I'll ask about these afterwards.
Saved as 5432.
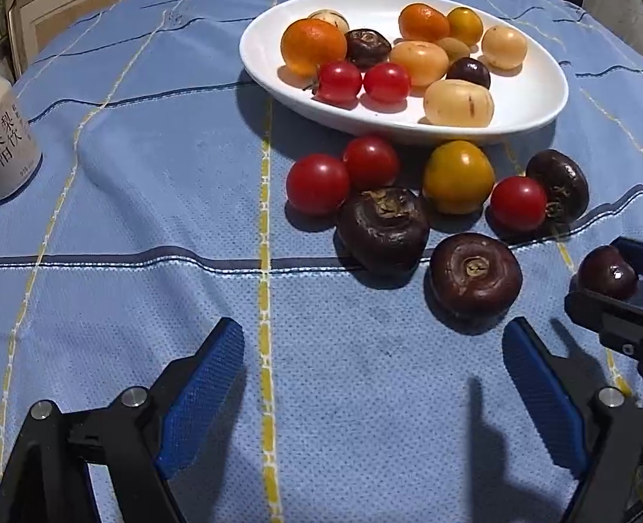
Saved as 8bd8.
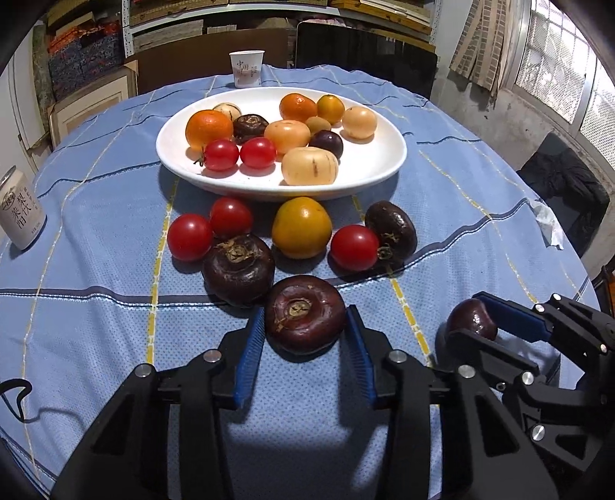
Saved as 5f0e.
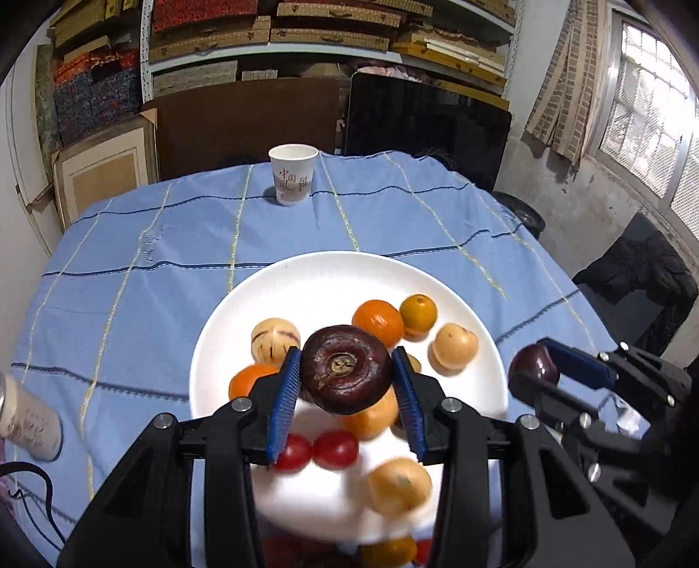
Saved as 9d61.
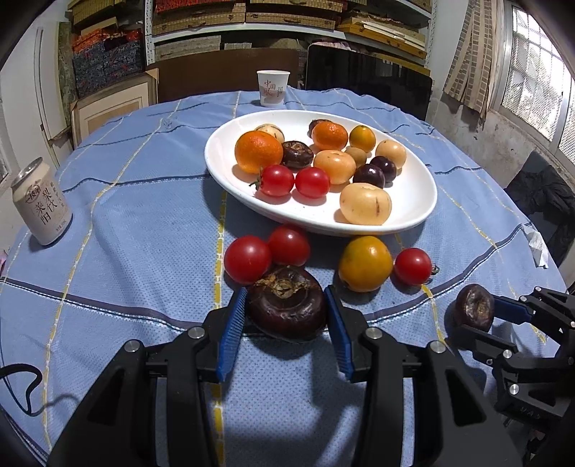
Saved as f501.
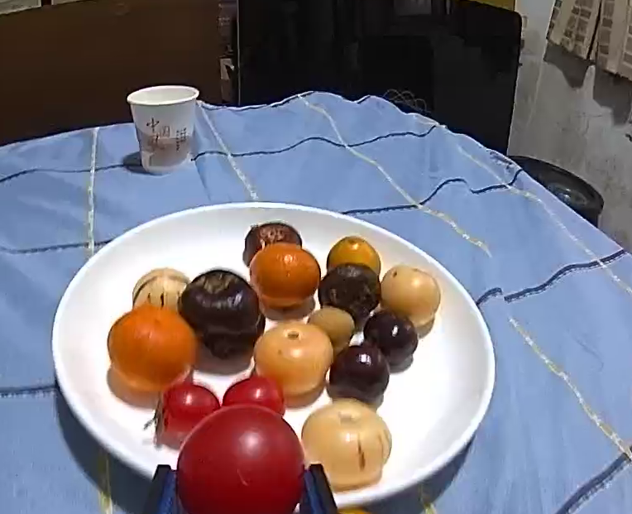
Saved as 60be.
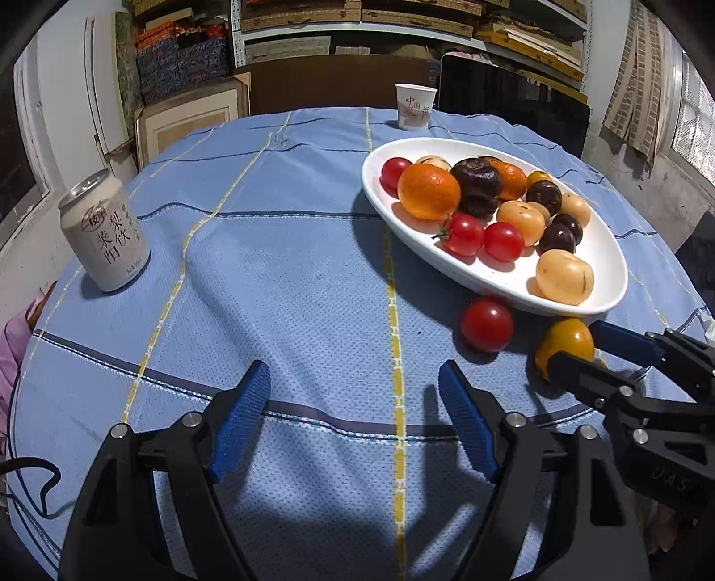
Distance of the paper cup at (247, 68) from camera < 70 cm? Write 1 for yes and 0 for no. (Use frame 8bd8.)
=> 1
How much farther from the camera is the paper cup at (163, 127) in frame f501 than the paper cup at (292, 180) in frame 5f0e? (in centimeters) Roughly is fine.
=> 13
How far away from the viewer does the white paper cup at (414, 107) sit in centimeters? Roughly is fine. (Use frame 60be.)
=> 38
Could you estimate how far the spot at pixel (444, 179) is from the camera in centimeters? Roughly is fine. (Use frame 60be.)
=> 17
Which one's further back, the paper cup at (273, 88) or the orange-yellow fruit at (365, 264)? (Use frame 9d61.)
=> paper cup
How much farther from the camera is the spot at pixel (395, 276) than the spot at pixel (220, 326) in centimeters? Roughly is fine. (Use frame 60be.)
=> 3
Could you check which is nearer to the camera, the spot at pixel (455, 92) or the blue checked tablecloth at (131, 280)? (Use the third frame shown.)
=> blue checked tablecloth at (131, 280)
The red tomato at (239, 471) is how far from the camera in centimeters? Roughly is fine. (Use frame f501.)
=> 10
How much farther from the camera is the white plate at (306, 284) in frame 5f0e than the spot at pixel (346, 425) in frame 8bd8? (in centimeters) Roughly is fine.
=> 17
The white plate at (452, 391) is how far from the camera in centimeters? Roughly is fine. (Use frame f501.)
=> 28
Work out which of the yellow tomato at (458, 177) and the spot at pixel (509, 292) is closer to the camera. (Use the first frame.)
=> spot at pixel (509, 292)
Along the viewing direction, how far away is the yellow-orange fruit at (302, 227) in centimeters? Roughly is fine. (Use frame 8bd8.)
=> 13
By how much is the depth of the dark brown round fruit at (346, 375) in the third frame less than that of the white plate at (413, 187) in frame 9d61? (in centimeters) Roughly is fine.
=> 11
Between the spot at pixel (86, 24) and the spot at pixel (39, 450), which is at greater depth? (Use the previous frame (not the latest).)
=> spot at pixel (86, 24)
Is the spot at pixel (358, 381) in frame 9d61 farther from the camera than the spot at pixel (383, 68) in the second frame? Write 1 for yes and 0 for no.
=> 0
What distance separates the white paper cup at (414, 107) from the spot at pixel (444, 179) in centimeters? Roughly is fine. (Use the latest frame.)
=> 31
